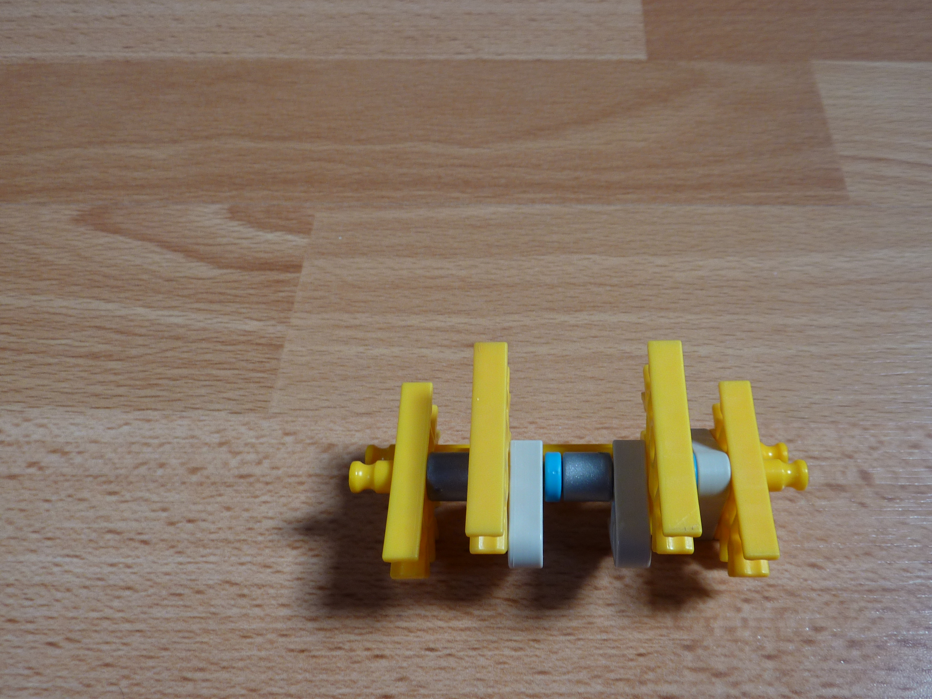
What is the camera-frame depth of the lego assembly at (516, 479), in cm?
15.0
